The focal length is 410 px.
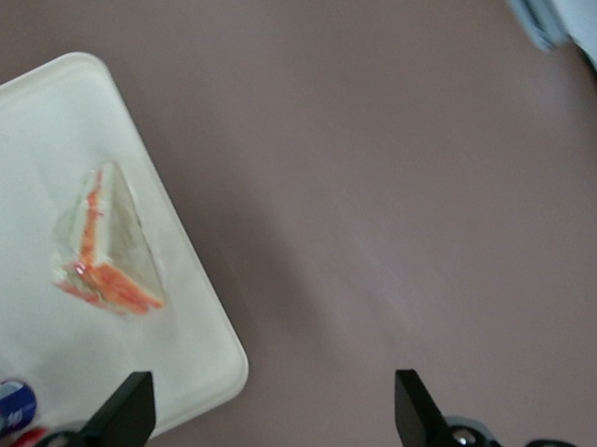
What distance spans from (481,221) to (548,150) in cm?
10.3

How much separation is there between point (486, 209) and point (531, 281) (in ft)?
0.28

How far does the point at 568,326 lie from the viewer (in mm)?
408

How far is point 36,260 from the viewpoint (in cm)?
41.4

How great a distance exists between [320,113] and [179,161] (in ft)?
0.50

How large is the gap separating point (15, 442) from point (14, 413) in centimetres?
4.8

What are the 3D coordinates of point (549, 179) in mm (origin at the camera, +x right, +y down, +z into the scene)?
(259, -46, 417)

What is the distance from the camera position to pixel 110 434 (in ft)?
0.35

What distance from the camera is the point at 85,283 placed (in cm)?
32.3

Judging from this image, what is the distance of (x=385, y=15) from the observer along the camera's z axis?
42.9 cm

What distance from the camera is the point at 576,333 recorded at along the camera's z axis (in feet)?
1.34

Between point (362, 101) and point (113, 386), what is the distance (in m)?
0.38

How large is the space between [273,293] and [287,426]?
5.27 inches

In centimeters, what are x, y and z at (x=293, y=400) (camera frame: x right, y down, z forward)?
(-0.5, 17.8, 40.6)

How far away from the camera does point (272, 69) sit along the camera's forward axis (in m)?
0.43

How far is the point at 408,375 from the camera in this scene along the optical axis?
0.13 meters

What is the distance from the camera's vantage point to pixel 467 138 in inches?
16.56

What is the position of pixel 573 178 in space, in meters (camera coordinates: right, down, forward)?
(0.283, -0.047, 0.417)
